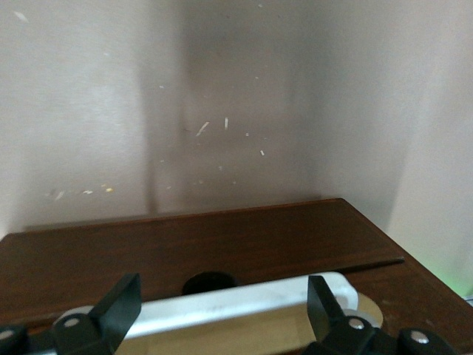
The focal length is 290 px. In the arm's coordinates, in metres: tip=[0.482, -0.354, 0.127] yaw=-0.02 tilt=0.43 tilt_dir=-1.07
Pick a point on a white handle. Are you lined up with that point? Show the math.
White handle: pixel (236, 303)
Where the gripper would land: (220, 289)
Gap right in the picture ≈ 0.006 m
Gap up in the picture ≈ 0.004 m
Picture right, in the arm's axes = (cos(yaw), sin(yaw)) = (cos(-0.02), sin(-0.02)) = (1.000, -0.020)
Picture up, in the arm's axes = (-sin(yaw), cos(yaw)) = (0.020, 1.000)
Move = gap right × picture right + gap up × picture up = 0.006 × (1.000, -0.020) + 0.004 × (0.020, 1.000) = (0.006, 0.004) m
Goal = tip + move = (0.482, -0.354) + (0.006, 0.004) = (0.488, -0.350) m
Length of the move = √(0.006² + 0.004²) = 0.007 m
Lined up (within 0.02 m)? 0.007 < 0.02, so yes
